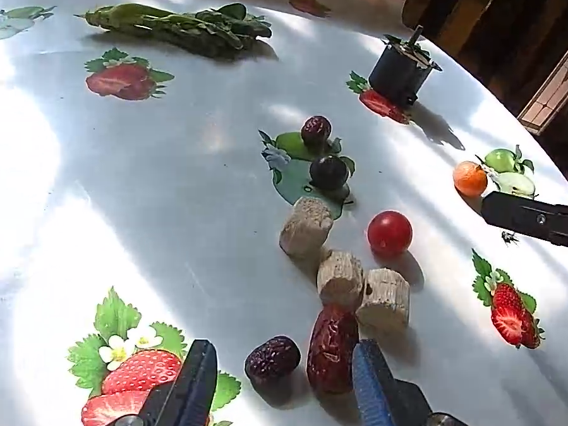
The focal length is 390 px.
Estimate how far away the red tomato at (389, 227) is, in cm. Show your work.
Actual span ≈ 3.1 cm
Opposite edges: (389, 210), (389, 258)
Apparent span = 258 - 210 = 48 px
Depth = focal length * actual span / apparent span = 390 * 3.1 / 48 = 25.2 cm
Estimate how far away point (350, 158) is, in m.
0.31
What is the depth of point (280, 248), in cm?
23.0
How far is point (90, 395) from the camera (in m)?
0.15
